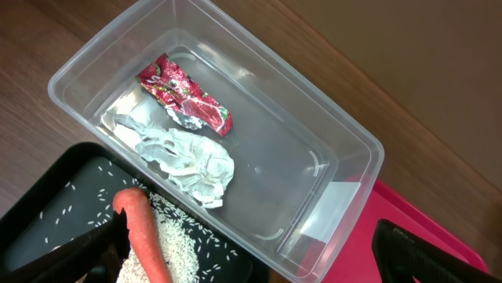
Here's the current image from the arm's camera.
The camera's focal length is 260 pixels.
<question>What's nearer the camera in this picture, the carrot located at <145, 235> or the red wrapper located at <184, 100>? Return JSON.</question>
<answer>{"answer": "carrot"}</answer>
<question>What's the grasp width for the red wrapper located at <184, 100>, in m? Return JSON.</question>
<answer>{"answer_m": 0.048}</answer>
<question>Tell me the distance between the camera and the white tissue located at <187, 159>. Give it in m. Return JSON.</question>
<answer>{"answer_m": 0.310}</answer>
<question>Please tell me how long the red wrapper located at <184, 100> is. Give it in m. Return JSON.</question>
<answer>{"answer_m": 0.138}</answer>
